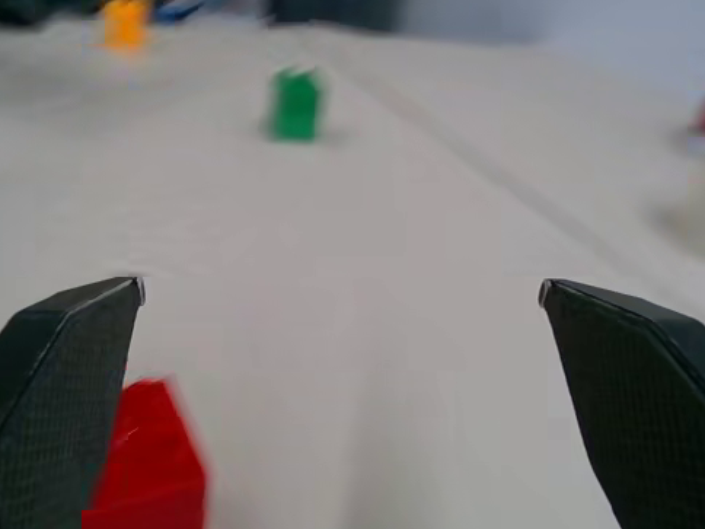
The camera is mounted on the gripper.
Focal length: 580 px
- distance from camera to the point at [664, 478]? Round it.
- Looks like 3 inches.
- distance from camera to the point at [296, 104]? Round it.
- Looks like 15 inches.
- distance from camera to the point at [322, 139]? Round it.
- Looks like 15 inches.
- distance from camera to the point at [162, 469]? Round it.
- Looks like 5 inches.
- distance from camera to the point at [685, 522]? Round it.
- Looks like 3 inches.
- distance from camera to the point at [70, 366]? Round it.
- Looks like 3 inches.
